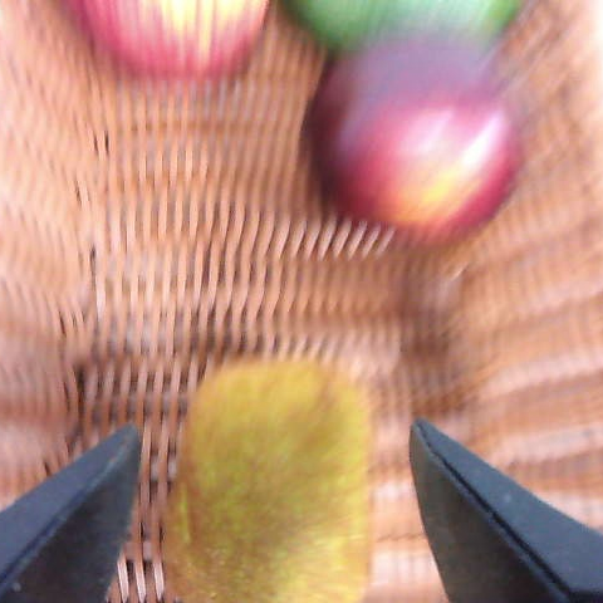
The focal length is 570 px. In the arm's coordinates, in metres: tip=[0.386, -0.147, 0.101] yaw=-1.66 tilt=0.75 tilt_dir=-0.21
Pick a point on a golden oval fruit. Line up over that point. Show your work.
Golden oval fruit: at (270, 483)
Spot straight below the gripper: (273, 451)
Error right in the image ~ 0.000 m
Error up in the image ~ -0.007 m
Image right, in the arm's axes = (cos(yaw), sin(yaw)) = (cos(-1.66), sin(-1.66)) = (-0.089, -0.996)
Image up, in the arm's axes = (-sin(yaw), cos(yaw)) = (0.996, -0.089)
Move = error right * image right + error up * image up = 0.000 * (-0.089, -0.996) + (-0.007) * (0.996, -0.089) = (-0.007, 0.001) m
Goal = tip + move = (0.386, -0.147) + (-0.007, 0.001) = (0.379, -0.146) m
Length of the move = sqrt((-0.007)**2 + 0.001**2) = 0.007 m
Already lined up (within 0.02 m)? 0.007 < 0.02, so yes
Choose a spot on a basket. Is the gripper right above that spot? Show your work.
Basket: at (18, 315)
Spot straight below the gripper: (273, 451)
Error right in the image ~ -0.071 m
Error up in the image ~ 0.039 m
Image right, in the arm's axes = (cos(yaw), sin(yaw)) = (cos(-1.66), sin(-1.66)) = (-0.089, -0.996)
Image up, in the arm's axes = (-sin(yaw), cos(yaw)) = (0.996, -0.089)
Move = error right * image right + error up * image up = -0.071 * (-0.089, -0.996) + 0.039 * (0.996, -0.089) = (0.045, 0.067) m
Goal = tip + move = (0.386, -0.147) + (0.045, 0.067) = (0.431, -0.080) m
Length of the move = sqrt(0.045**2 + 0.067**2) = 0.081 m
Lined up (within 0.02 m)? 0.081 >= 0.02, so no
